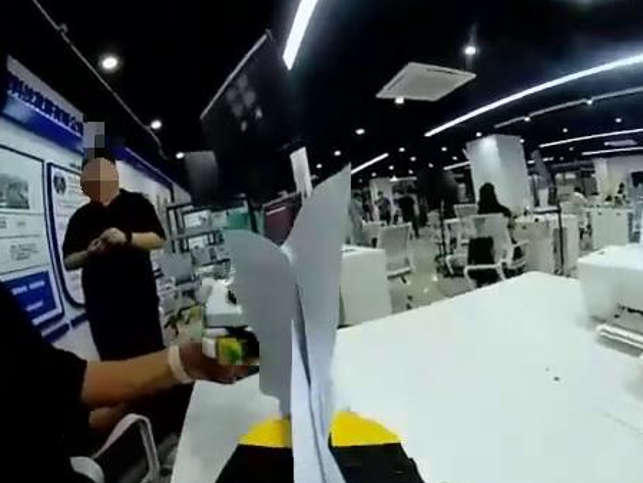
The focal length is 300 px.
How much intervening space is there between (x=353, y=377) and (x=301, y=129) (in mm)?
625

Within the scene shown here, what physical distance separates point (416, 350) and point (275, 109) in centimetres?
71.9

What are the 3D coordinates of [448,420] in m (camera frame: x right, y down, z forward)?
(0.176, 0.238, 0.330)

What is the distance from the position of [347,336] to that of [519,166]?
600.4 cm

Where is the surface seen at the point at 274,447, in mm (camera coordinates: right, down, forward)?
(-15, 63, 77)

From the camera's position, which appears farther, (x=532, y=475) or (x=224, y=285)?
(x=224, y=285)

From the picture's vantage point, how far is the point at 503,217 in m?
2.046

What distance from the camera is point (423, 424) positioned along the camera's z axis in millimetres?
337

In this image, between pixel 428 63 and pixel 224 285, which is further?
pixel 428 63

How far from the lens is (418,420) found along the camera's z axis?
34.8cm

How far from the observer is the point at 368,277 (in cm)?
216.4

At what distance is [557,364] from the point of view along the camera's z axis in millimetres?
370

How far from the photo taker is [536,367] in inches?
15.21

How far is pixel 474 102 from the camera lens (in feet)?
13.149

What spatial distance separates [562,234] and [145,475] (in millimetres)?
3971

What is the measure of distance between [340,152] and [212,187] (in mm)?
3711

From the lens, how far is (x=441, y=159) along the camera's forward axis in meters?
5.225

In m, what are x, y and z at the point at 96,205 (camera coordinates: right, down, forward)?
(-1.145, -0.222, 1.227)

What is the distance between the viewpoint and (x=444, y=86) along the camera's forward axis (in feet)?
10.013

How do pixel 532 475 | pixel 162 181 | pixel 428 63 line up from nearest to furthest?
pixel 532 475 → pixel 428 63 → pixel 162 181

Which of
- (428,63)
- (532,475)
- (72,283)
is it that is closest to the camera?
(532,475)

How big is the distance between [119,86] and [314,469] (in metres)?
3.606

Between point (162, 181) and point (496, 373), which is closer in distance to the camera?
point (496, 373)
